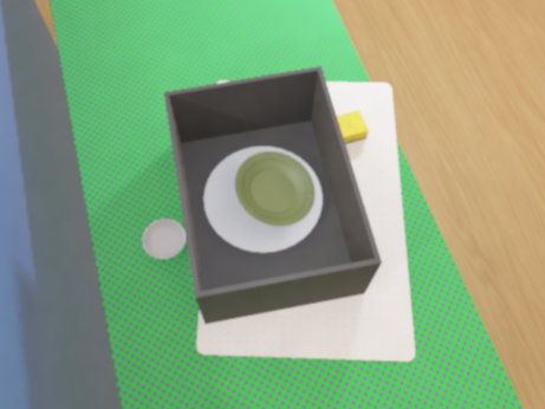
[request] From the camera, how far is the spot at pixel (237, 57)? (Unit: inches)
[reply] 51.3
[request] What's nearer the camera in this picture, the plate at (274, 188) or the spot at pixel (143, 10)?
[reply] plate at (274, 188)
[request] I want to know how far the bowl at (163, 239) is from the camera. (Unit: inches)
[reply] 43.3
[request] Has the spot at pixel (213, 177) got more than 100 in of space between it and the camera? Reply YES or NO.
[reply] NO
